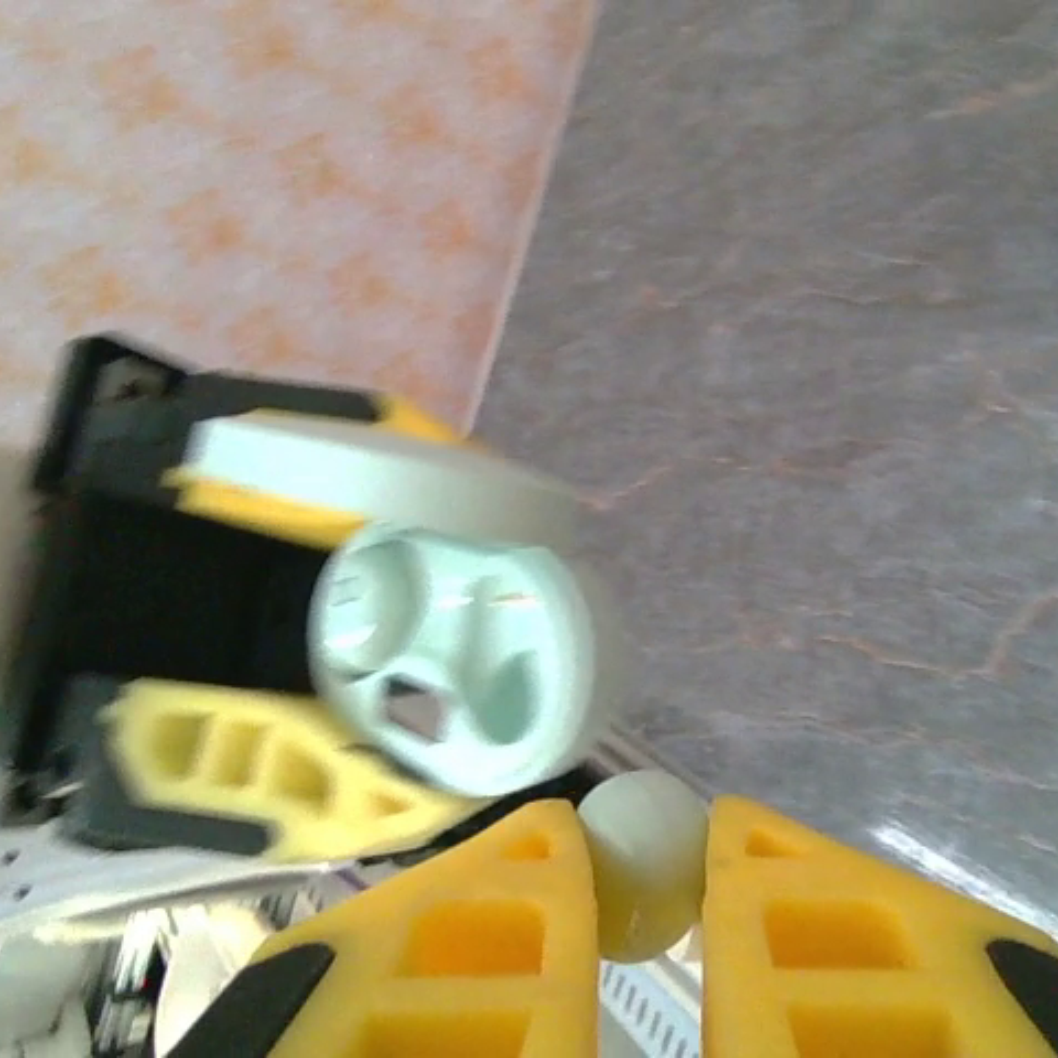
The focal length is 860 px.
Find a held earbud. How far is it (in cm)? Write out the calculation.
Position in the image: (642, 849)
Opposite edges: (636, 773), (665, 951)
Span in the image = √((665 − 636)² + (951 − 773)²) = 180 px
True span ≈ 1.8 cm
Distance from the camera = focal length × true span ÷ span in the image = 860 × 1.8 ÷ 180 = 8.6 cm
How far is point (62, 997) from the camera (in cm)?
114.4
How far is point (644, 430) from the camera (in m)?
0.58
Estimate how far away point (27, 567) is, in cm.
16.6
